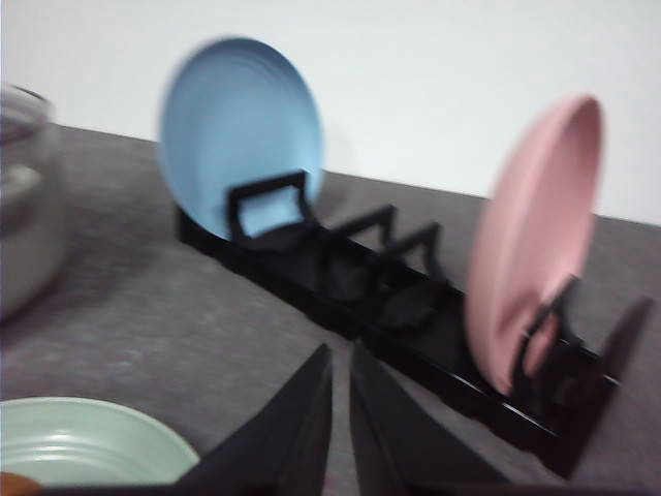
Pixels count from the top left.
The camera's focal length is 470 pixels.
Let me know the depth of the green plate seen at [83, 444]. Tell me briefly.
In camera coordinates, the green plate seen at [83, 444] has a depth of 9.7 inches.
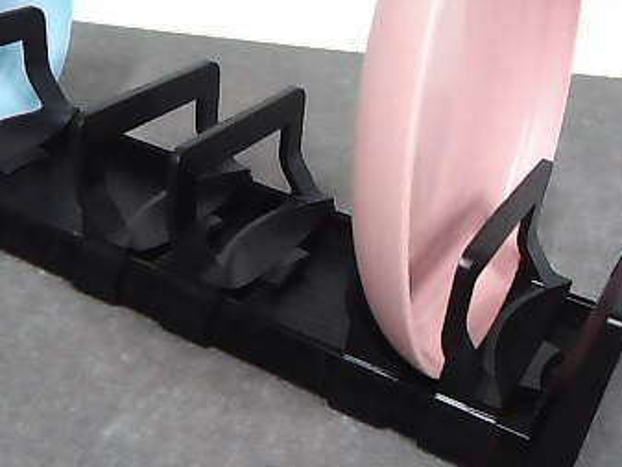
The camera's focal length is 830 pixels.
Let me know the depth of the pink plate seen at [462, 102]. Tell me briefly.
In camera coordinates, the pink plate seen at [462, 102] has a depth of 13.9 inches.
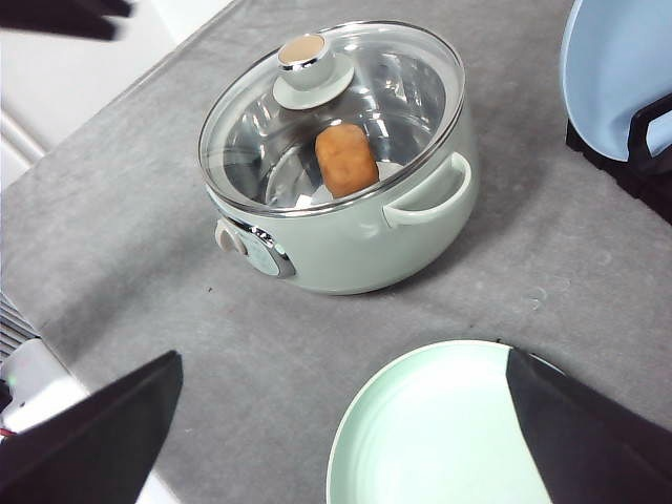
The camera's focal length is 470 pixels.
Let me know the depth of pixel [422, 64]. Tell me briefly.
In camera coordinates, pixel [422, 64] has a depth of 16.9 inches.
